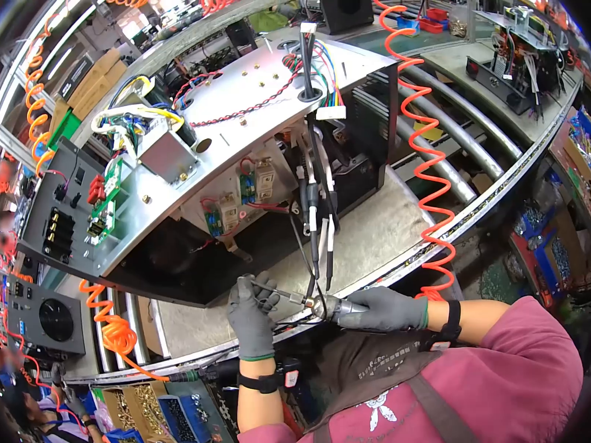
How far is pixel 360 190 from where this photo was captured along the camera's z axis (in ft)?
1.60

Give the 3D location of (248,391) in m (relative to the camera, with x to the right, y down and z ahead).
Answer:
(-0.073, 0.276, 0.286)

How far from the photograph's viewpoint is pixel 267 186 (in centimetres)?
37.2

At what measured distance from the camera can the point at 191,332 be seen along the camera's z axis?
1.530ft

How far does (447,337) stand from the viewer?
0.864 feet

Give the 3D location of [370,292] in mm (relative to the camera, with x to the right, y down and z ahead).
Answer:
(127, 119, 354)

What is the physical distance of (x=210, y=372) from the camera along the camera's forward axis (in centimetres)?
37.2

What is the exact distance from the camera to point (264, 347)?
12.62 inches

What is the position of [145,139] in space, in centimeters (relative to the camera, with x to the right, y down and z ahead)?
(-16.6, -9.2, 20.1)

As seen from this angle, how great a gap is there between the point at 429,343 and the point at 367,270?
0.19m

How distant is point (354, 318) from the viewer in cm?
31.2

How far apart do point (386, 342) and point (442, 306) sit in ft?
0.68

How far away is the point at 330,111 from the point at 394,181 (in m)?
0.32

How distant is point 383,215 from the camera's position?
1.504 feet

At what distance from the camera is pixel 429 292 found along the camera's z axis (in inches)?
15.00
